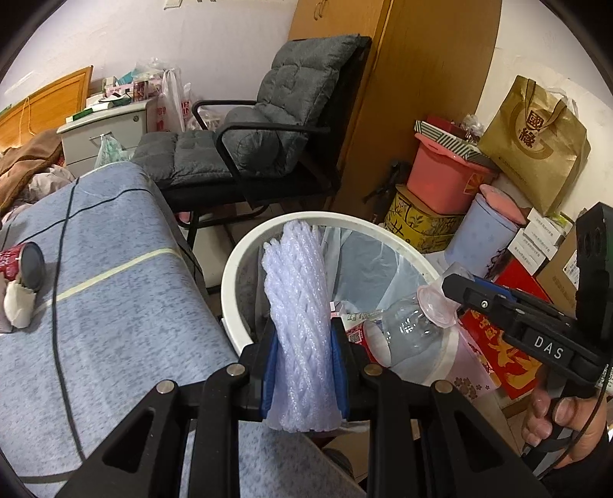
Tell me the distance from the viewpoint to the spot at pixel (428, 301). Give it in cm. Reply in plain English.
From where the picture was taken, the spot at pixel (428, 301) is about 17.4 cm away.
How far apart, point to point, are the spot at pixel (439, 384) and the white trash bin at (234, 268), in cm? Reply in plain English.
The Euclidean distance from the spot at pixel (439, 384) to the white trash bin at (234, 268) measures 18.0 cm.
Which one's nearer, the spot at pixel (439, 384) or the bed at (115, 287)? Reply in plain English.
Checking the spot at pixel (439, 384) against the bed at (115, 287), the one with less depth is the spot at pixel (439, 384).
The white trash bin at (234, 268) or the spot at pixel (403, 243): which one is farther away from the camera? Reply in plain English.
As for the white trash bin at (234, 268) and the spot at pixel (403, 243), the farther away is the spot at pixel (403, 243).
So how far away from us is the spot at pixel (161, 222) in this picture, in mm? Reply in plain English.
The spot at pixel (161, 222) sits 240 mm from the camera.
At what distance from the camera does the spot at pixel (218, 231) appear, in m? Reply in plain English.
The camera sees the spot at pixel (218, 231) at a depth of 1.002 m.
